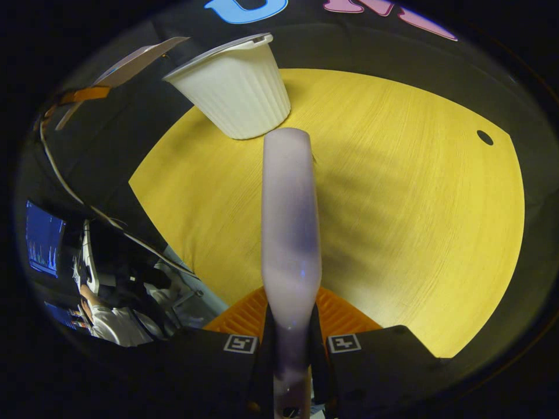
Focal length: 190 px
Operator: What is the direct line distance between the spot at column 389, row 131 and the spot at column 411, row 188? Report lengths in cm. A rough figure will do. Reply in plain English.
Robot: Roughly 13 cm in a straight line.
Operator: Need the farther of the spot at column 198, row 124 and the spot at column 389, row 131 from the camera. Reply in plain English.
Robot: The spot at column 198, row 124 is deeper.
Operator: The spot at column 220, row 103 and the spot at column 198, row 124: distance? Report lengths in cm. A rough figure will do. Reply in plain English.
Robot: Just about 25 cm.
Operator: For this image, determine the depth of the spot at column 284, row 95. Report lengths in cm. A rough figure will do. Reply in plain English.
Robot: Roughly 29 cm.
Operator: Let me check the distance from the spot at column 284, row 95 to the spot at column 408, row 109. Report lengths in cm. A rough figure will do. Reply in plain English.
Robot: Best guess: 26 cm.
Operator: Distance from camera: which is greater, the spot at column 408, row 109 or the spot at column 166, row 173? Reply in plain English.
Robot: I think the spot at column 166, row 173.
